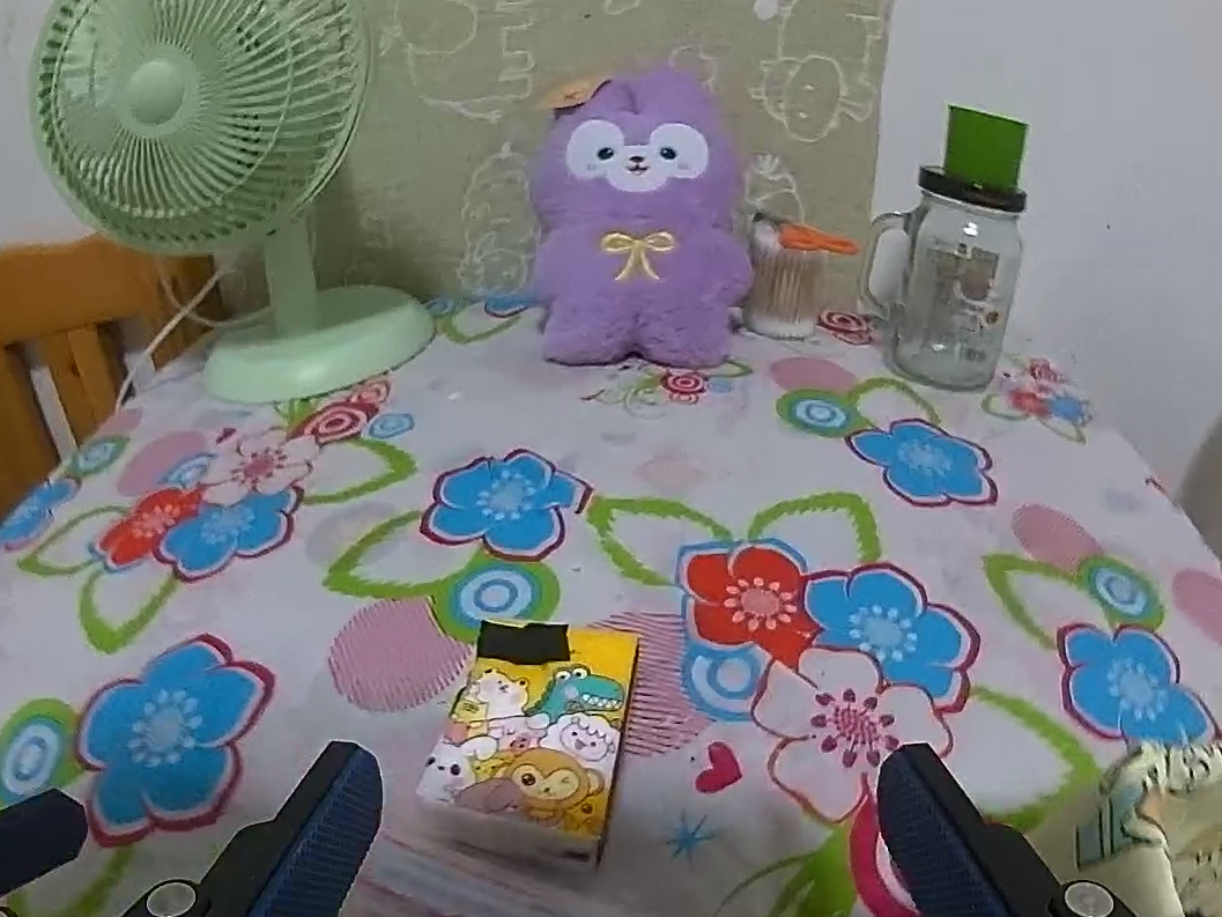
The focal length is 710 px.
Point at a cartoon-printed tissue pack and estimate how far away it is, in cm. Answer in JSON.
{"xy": [535, 748], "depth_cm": 18.7}
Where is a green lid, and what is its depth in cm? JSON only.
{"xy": [986, 149], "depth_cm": 33.5}
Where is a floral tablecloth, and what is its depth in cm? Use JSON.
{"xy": [865, 487], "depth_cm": 33.4}
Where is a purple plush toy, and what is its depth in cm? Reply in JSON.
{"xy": [634, 219], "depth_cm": 39.3}
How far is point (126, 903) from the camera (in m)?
0.160
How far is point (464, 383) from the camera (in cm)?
41.4
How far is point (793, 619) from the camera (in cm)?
26.3
